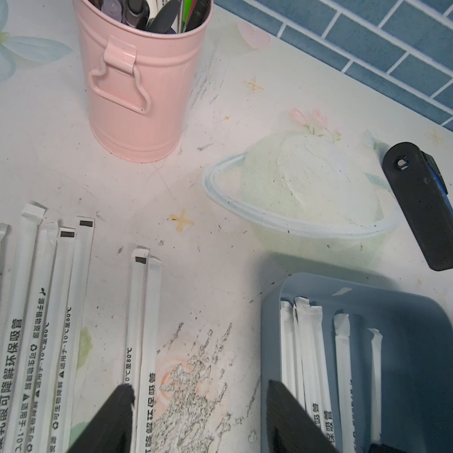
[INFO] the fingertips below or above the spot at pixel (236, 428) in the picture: Above.
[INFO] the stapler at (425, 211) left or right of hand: Right.
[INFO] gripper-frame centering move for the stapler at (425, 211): Right 0.285 m, then down 0.024 m.
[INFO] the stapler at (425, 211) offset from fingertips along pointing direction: 0.238 m.
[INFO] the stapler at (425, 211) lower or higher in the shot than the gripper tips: Higher.
